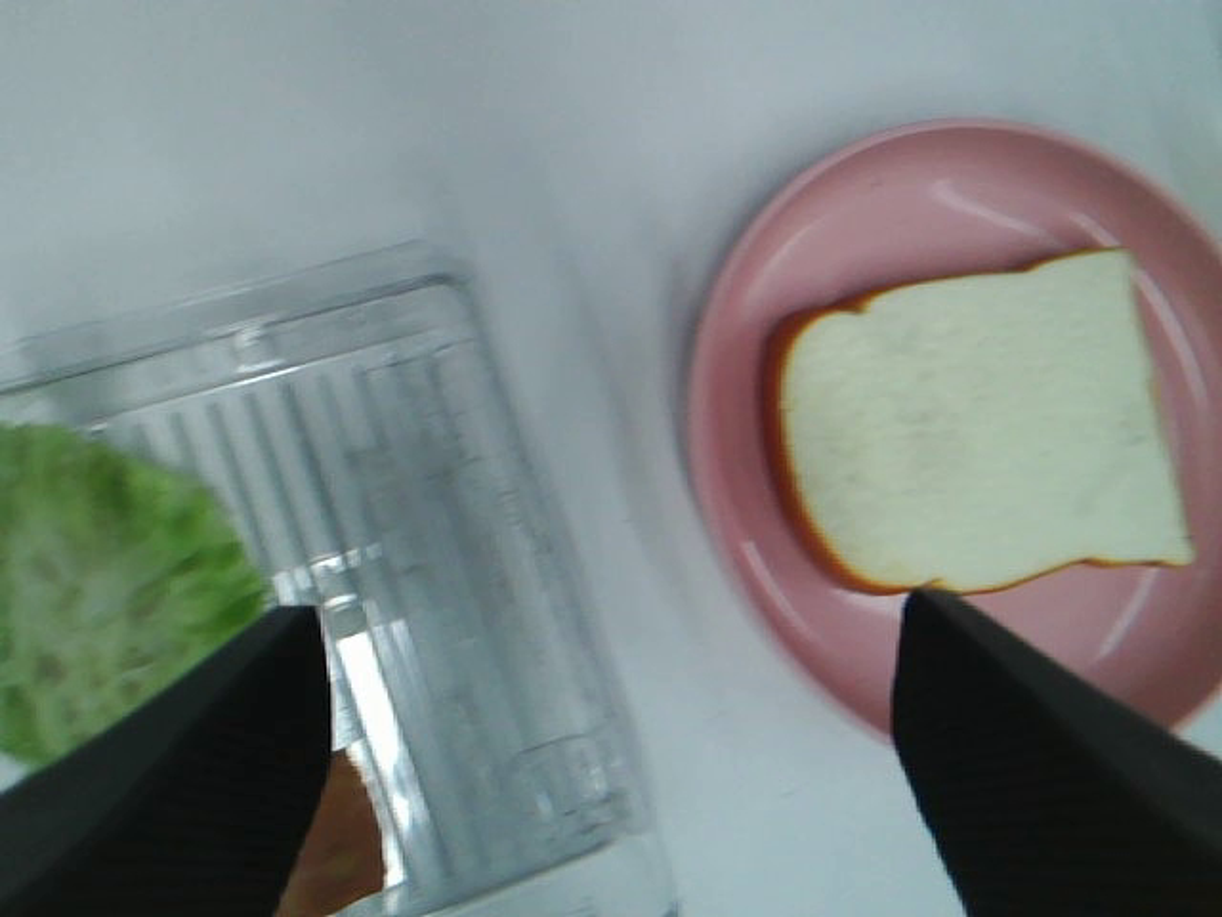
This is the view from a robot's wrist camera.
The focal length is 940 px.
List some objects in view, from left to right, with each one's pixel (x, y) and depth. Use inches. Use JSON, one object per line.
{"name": "green lettuce leaf", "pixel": [121, 572], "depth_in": 10.5}
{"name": "brown food piece", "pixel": [338, 862], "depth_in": 11.0}
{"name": "clear plastic tray", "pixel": [352, 419], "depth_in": 11.6}
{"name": "pink plate", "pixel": [927, 199], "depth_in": 12.8}
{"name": "white bread slice", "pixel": [974, 432], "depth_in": 11.8}

